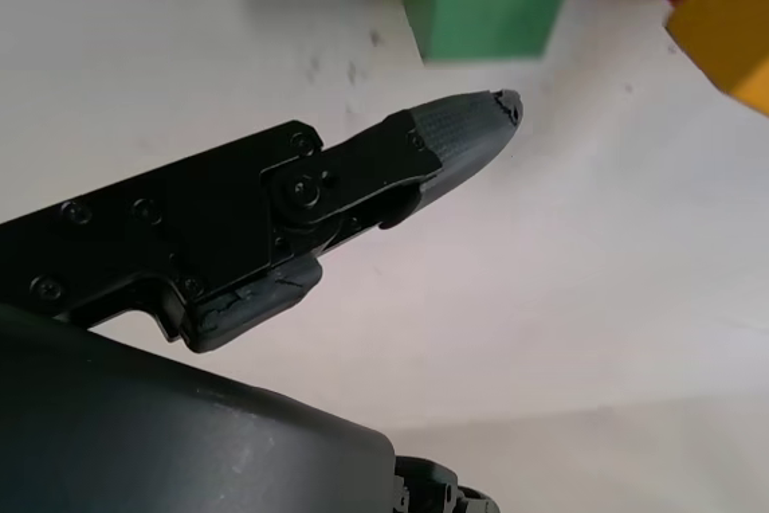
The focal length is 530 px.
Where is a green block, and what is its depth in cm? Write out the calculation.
Position in the image: (460, 20)
Edge pixels: (409, 22), (553, 22)
Size in the image = 553 - 409 = 144 px
Real size ≈ 5.4 cm
Depth = focal length × real size / size in the image = 530 × 5.4 / 144 = 19.9 cm
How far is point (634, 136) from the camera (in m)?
0.310
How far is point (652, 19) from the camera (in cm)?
25.2
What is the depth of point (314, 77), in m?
0.256
